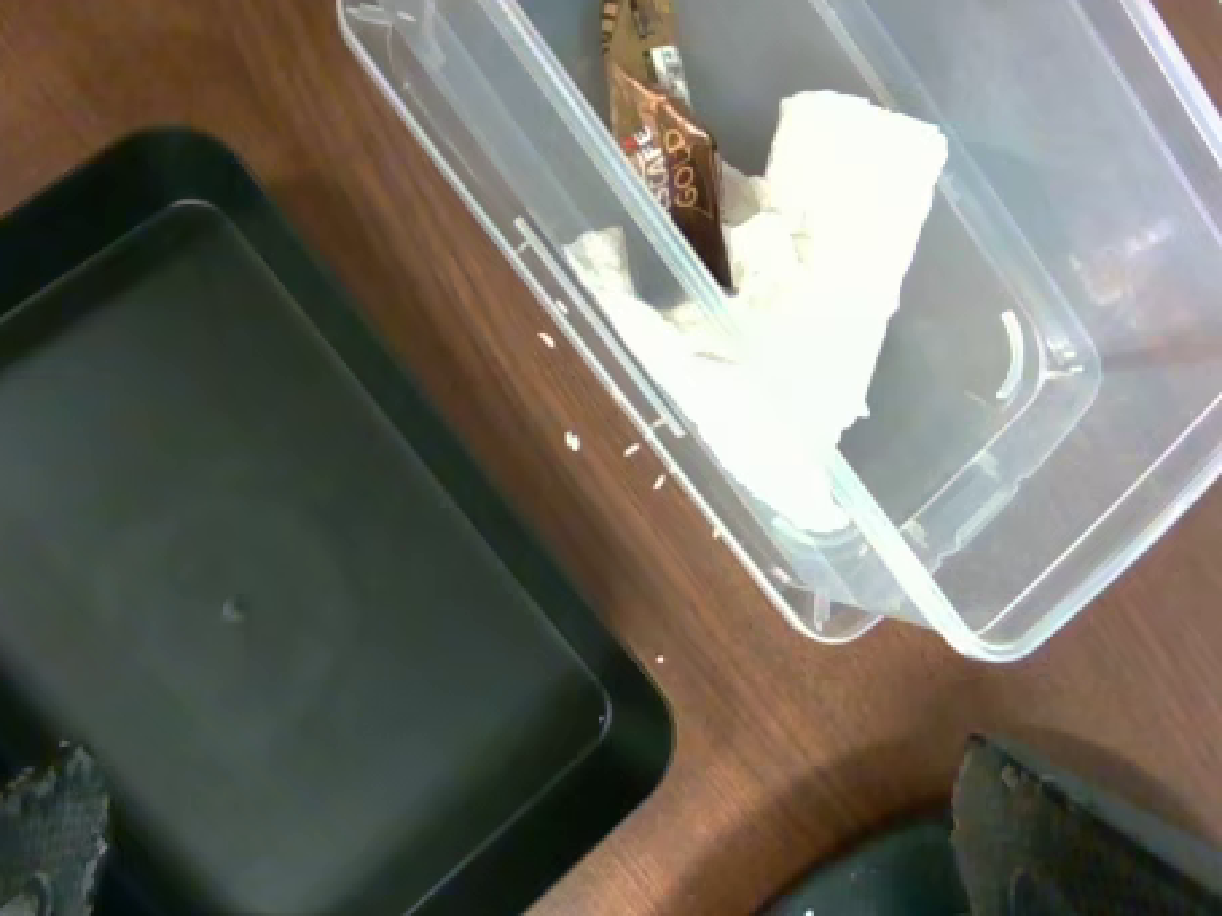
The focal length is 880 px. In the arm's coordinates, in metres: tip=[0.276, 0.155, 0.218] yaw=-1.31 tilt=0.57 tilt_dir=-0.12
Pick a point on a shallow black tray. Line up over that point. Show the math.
Shallow black tray: at (89, 506)
Spot straight below the gripper: (386, 612)
Gap right in the picture ≈ -0.101 m
Gap up in the picture ≈ 0.037 m
Picture right, in the arm's axes = (cos(yaw), sin(yaw)) = (cos(-1.31), sin(-1.31)) = (0.258, -0.966)
Picture up, in the arm's axes = (-sin(yaw), cos(yaw)) = (0.966, 0.258)
Move = gap right · picture right + gap up · picture up = -0.101 · (0.258, -0.966) + 0.037 · (0.966, 0.258) = (0.010, 0.107) m
New position = tip + move = (0.276, 0.155) + (0.010, 0.107) = (0.286, 0.262) m
Distance to move = √(0.010² + 0.107²) = 0.107 m
Already lined up (within 0.02 m)? 0.107 ≥ 0.02, so no
